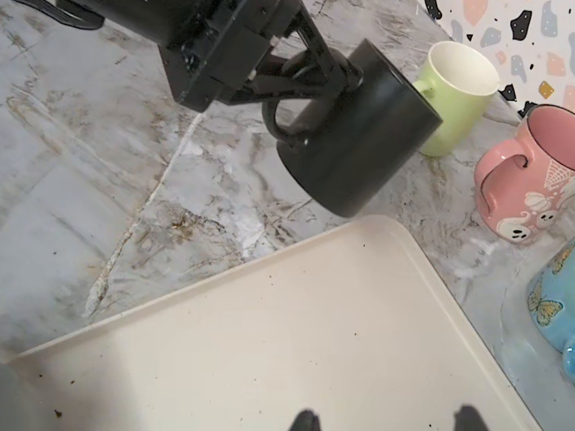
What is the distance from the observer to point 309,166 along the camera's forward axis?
1.037ft

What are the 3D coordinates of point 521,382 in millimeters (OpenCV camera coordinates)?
(202, 136, 377)

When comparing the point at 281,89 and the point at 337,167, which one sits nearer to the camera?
the point at 281,89

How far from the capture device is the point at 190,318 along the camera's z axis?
0.370 m

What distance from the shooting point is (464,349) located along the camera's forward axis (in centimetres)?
38.2

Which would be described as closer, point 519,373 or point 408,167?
point 519,373

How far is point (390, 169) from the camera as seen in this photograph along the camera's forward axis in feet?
1.027

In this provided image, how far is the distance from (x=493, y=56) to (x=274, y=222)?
443mm

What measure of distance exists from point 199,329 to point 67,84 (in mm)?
270

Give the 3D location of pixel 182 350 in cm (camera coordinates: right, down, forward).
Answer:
(-6.8, 8.7, 35.7)

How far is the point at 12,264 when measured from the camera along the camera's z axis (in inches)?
14.98

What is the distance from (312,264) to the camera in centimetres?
40.7

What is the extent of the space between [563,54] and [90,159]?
55.6 centimetres

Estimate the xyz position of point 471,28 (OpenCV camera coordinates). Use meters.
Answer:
(0.286, -0.274, 0.654)

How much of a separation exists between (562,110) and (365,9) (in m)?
0.359

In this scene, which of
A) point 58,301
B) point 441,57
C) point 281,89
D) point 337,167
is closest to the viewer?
point 281,89

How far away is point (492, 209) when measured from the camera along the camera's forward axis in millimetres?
442

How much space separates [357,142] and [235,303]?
158mm

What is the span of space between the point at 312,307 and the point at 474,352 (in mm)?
143

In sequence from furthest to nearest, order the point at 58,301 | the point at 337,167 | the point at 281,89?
the point at 58,301 > the point at 337,167 > the point at 281,89

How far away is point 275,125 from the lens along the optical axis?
0.990ft

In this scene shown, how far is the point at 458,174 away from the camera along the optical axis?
1.642 feet

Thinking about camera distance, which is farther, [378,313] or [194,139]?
[194,139]
